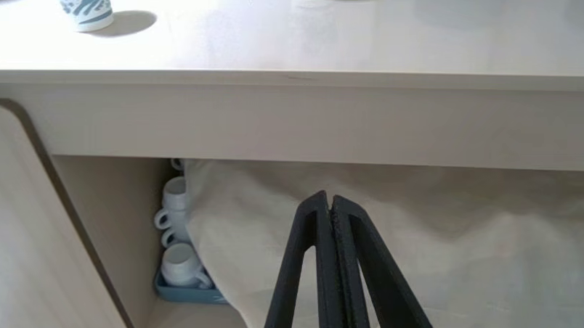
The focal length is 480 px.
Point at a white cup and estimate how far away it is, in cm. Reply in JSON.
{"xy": [183, 270], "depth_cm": 81.9}
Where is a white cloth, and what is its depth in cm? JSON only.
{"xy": [512, 241], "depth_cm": 67.5}
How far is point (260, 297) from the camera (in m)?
0.774
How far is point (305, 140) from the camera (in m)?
0.477
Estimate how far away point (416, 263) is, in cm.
71.3
